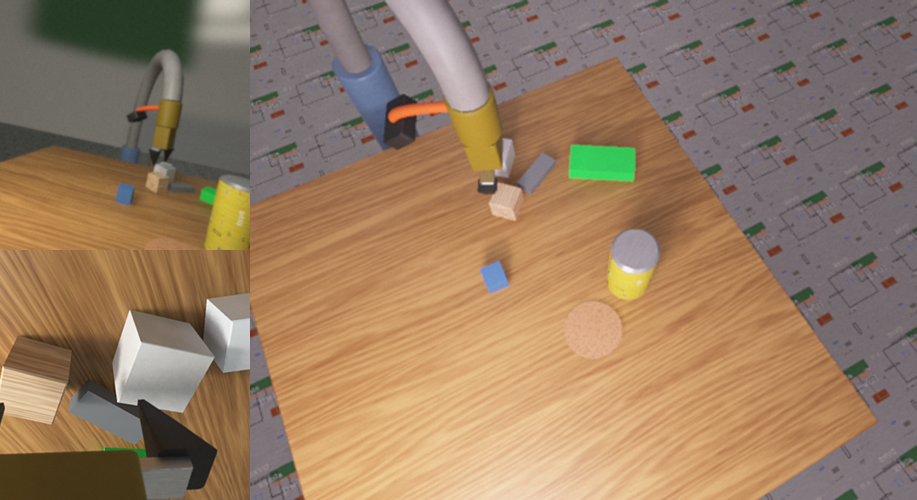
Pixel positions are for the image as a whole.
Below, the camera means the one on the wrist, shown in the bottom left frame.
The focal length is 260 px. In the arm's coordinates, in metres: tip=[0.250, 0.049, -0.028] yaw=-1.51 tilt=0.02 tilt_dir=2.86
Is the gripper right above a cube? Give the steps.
Cube: at (34, 380)
Going straight down, the gripper lands at: (76, 346)
Offset right in the picture ≈ -0.024 m
Offset up in the picture ≈ -0.001 m
Picture right, in the arm's axes = (cos(yaw), sin(yaw)) = (cos(-1.51), sin(-1.51)) = (0.061, -0.998)
Picture up, in the arm's axes = (-sin(yaw), cos(yaw)) = (0.998, 0.061)
Move = offset right × picture right + offset up × picture up = -0.024 × (0.061, -0.998) + (-0.001) × (0.998, 0.061) = (-0.002, 0.024) m
Target = tip + move = (0.250, 0.049) + (-0.002, 0.024) = (0.248, 0.073) m
Length of the move = √((-0.002)² + 0.024²) = 0.024 m
Lined up (within 0.02 m)? 0.024 ≥ 0.02, so no
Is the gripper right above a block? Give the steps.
Block: at (159, 361)
Going straight down, the gripper lands at: (76, 346)
Offset right in the picture ≈ 0.050 m
Offset up in the picture ≈ 0.016 m (as if seen from straight overhead; perspective puts the point's pixel below the landing spot)
Picture right, in the arm's axes = (cos(yaw), sin(yaw)) = (cos(-1.51), sin(-1.51)) = (0.061, -0.998)
Picture up, in the arm's axes = (-sin(yaw), cos(yaw)) = (0.998, 0.061)
Move = offset right × picture right + offset up × picture up = 0.050 × (0.061, -0.998) + 0.016 × (0.998, 0.061) = (0.019, -0.049) m
Target = tip + move = (0.250, 0.049) + (0.019, -0.049) = (0.269, 0.000) m
Length of the move = √(0.019² + (-0.049)²) = 0.053 m
Lined up (within 0.02 m)? 0.053 ≥ 0.02, so no
